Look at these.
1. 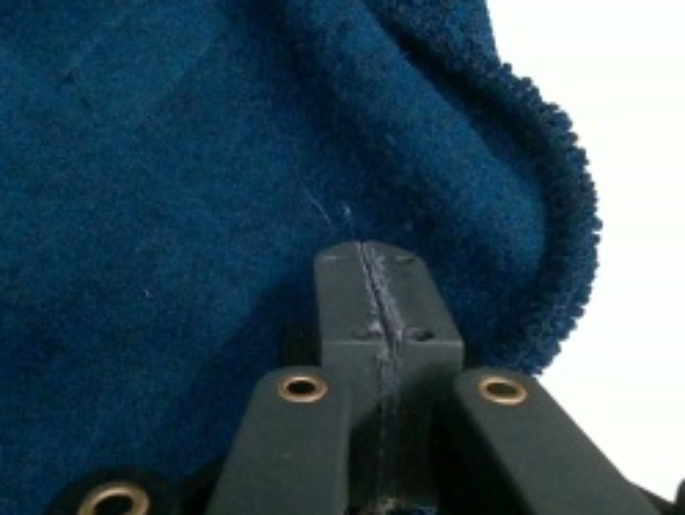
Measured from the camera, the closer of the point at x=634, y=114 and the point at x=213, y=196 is the point at x=213, y=196.
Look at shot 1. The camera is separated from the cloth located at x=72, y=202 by 11.2cm.
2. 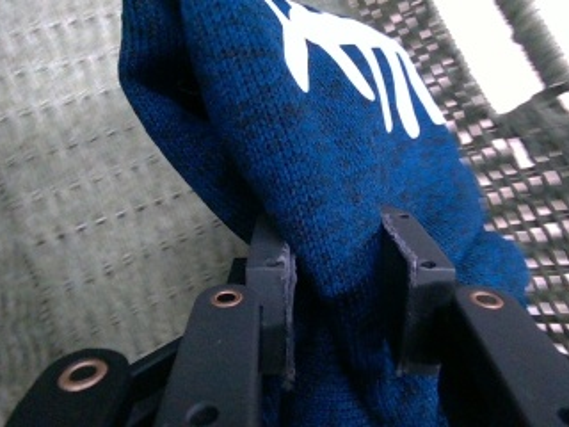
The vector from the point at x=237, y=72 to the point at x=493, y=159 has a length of 18.4cm.
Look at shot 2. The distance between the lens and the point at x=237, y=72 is 8.4cm.
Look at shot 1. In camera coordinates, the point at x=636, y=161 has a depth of 14.4cm.
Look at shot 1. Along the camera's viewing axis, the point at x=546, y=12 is 15.3cm out.
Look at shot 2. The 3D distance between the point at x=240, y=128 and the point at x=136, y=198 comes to 16.0cm.
